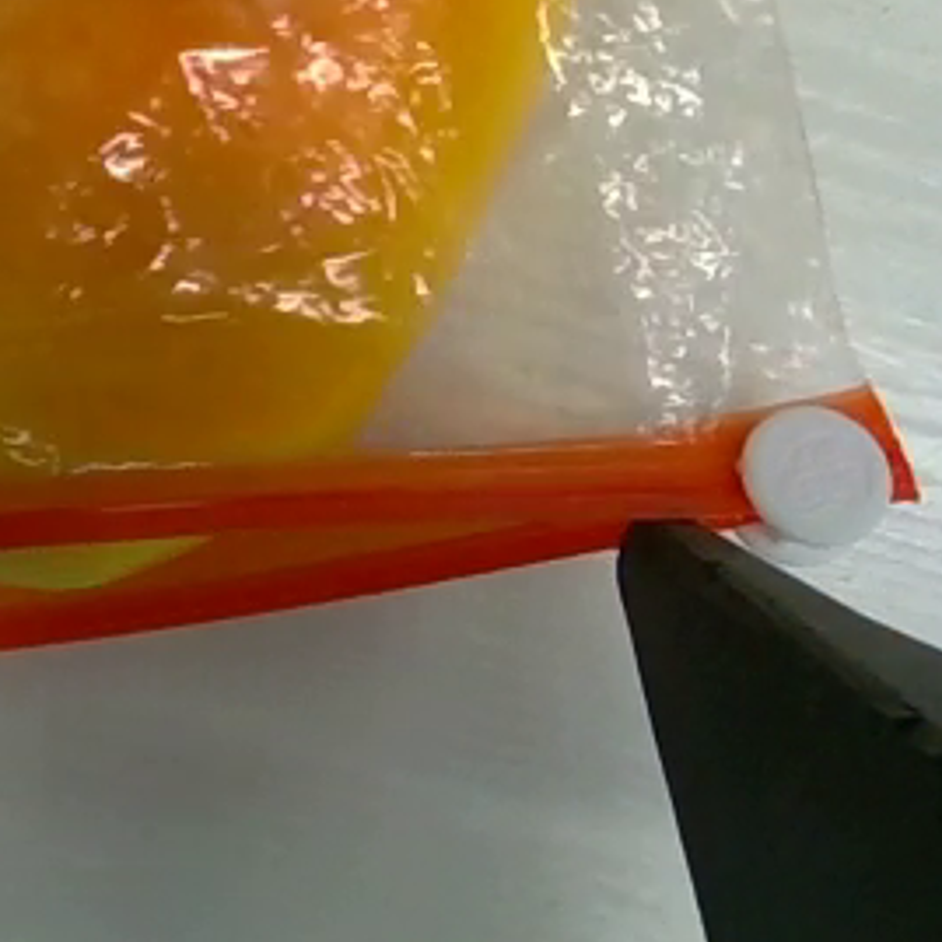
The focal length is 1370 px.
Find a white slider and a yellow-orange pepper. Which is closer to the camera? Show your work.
White slider: pixel (824, 474), depth ≈ 15.2 cm
Yellow-orange pepper: pixel (236, 85), depth ≈ 13.0 cm
Depths: 13.0 < 15.2
Closer to the camera: yellow-orange pepper
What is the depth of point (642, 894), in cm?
17.2
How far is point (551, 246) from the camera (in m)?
0.17
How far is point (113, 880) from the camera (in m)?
0.18
